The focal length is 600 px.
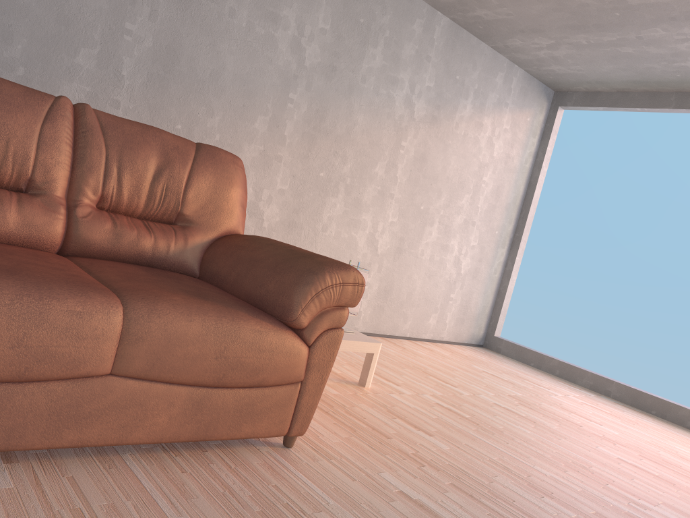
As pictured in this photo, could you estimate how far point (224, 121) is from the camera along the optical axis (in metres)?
3.49

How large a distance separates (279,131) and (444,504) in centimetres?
253

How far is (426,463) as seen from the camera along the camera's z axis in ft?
7.32

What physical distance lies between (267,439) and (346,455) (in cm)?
28

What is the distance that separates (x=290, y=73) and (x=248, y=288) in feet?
6.73

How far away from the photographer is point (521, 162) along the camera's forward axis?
5436 mm

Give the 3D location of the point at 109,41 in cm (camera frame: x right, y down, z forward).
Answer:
(-118, -109, 300)

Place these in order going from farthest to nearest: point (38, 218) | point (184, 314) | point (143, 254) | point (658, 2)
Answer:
point (658, 2) > point (143, 254) > point (38, 218) > point (184, 314)

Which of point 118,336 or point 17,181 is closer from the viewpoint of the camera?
point 118,336

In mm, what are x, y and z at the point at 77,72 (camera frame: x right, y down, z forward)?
(-1317, -916, 2939)

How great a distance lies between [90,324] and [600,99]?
492cm

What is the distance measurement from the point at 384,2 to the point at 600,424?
121 inches

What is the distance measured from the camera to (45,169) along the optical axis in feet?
6.48

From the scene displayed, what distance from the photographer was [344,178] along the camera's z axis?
4157 millimetres

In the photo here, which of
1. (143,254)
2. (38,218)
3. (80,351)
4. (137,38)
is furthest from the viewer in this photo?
(137,38)

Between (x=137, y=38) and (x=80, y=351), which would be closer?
(x=80, y=351)

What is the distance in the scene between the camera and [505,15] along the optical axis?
415cm

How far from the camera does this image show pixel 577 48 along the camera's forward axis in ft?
14.4

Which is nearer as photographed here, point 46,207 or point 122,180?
point 46,207

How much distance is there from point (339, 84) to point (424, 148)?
0.96m

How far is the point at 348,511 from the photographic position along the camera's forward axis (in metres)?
1.70

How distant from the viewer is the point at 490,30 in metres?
4.50

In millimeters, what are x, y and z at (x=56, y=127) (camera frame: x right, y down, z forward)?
(-979, -447, 2027)
